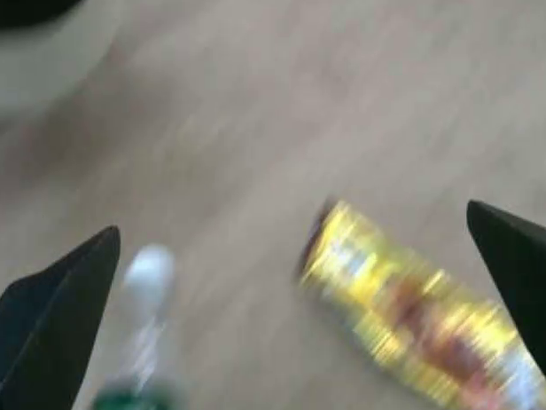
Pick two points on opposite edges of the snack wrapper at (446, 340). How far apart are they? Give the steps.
True size ≈ 7.6 cm
Edges: (414, 389), (475, 297)
Apparent size = √((475 − 414)² + (389 − 297)²) = 110 px
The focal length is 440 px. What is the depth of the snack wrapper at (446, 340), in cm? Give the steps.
Depth = focal length × true size ÷ apparent size = 440 × 7.6 ÷ 110 = 30.4 cm
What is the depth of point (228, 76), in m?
0.524
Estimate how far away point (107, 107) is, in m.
0.495
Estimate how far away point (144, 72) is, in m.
0.534
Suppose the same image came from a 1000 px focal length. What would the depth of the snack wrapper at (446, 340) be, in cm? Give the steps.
Depth = focal length × true size ÷ apparent size = 1000 × 7.6 ÷ 110 = 69.1 cm
